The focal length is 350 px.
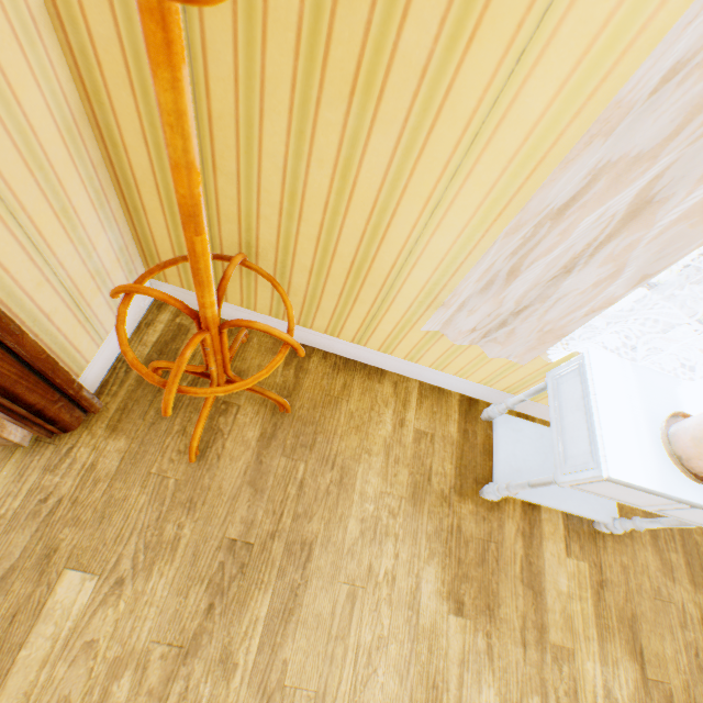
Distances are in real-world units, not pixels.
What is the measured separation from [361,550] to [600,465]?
1092 millimetres

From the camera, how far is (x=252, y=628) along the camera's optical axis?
4.75 ft

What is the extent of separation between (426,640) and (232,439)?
4.22ft

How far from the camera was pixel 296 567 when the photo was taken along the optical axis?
1.59 m

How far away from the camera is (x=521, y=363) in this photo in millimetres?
1638

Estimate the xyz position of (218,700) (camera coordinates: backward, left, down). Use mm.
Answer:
(-1329, 505, 1319)

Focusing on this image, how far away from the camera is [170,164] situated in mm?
708

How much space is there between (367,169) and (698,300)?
1.38m

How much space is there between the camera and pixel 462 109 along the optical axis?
927mm

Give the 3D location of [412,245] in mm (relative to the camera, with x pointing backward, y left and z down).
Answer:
(-1339, -232, -404)

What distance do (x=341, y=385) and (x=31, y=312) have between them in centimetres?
138

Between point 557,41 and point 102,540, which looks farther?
point 102,540

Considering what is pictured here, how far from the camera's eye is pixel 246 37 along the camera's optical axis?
89 centimetres

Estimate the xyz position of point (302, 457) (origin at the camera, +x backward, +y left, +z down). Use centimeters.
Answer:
(-181, 25, 55)

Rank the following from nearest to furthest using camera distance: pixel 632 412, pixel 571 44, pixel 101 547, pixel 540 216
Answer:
1. pixel 571 44
2. pixel 540 216
3. pixel 632 412
4. pixel 101 547

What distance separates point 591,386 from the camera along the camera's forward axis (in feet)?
4.53

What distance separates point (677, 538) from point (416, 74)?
2.91 metres

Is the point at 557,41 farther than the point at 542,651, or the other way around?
the point at 542,651

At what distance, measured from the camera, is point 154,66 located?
559 mm

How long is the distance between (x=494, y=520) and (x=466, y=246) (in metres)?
1.50

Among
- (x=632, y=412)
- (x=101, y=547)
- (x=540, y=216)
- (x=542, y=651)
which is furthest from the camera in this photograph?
(x=542, y=651)

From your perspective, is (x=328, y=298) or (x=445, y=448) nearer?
(x=328, y=298)

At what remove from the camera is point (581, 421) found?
140cm
